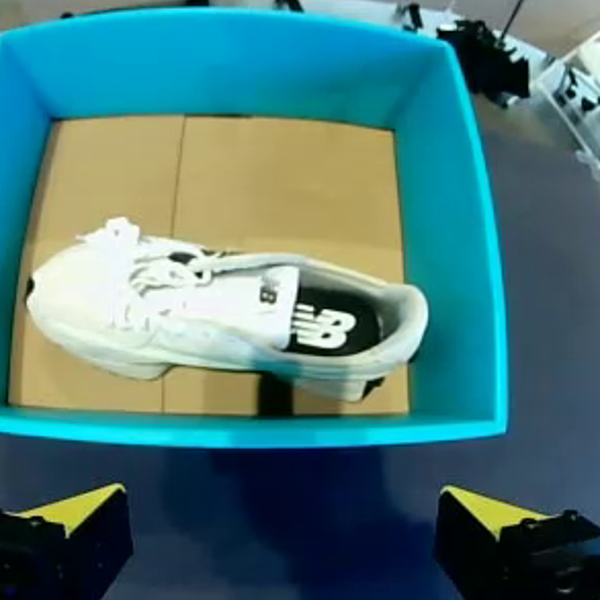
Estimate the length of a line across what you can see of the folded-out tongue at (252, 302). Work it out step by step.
Real size ≈ 6.5 cm
Opposite edges: (190, 293), (293, 309)
Size in pixels = √((293 - 190)² + (309 - 293)²) = 104 px
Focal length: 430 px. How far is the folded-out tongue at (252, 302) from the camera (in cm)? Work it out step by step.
Depth = focal length · real size / size in pixels = 430 · 6.5 / 104 = 26.9 cm
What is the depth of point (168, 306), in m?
0.26
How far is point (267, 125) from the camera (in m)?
0.38
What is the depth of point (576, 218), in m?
0.43
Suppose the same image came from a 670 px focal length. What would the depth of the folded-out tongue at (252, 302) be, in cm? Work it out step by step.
Depth = focal length · real size / size in pixels = 670 · 6.5 / 104 = 41.9 cm
